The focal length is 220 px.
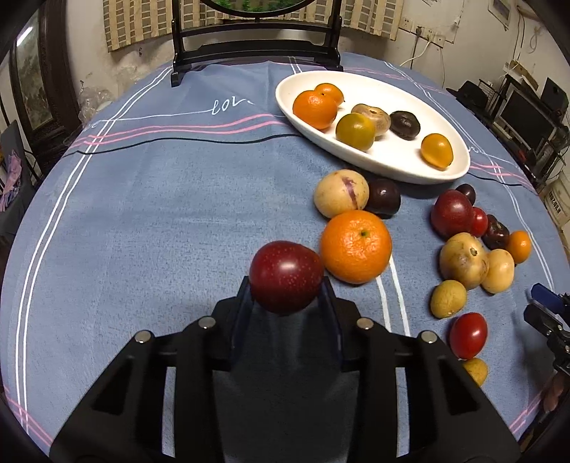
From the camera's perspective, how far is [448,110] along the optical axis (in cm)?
33.7

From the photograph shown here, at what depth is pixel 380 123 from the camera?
19.7 cm

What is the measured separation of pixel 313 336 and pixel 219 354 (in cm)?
6.4

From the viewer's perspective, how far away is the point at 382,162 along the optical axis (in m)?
0.152

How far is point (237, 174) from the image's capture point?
177mm

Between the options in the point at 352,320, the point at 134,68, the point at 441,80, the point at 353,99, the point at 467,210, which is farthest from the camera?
the point at 441,80

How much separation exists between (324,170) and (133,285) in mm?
173

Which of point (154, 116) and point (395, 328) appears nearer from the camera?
point (395, 328)

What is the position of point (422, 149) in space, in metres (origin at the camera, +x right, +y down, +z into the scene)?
(0.155, -0.086, 0.201)

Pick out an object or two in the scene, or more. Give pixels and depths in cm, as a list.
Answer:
- dark red plum (286,276): 9.8 cm

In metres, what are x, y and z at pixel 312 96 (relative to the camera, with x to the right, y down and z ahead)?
(0.028, -0.127, 0.188)

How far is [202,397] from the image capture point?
0.043 meters

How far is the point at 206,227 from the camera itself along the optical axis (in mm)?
146

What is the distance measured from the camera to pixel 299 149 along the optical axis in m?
0.191

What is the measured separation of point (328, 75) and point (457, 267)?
31.0 centimetres

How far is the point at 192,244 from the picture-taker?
13.9cm

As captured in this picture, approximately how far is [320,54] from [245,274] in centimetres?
49.9

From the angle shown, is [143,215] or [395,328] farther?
[143,215]
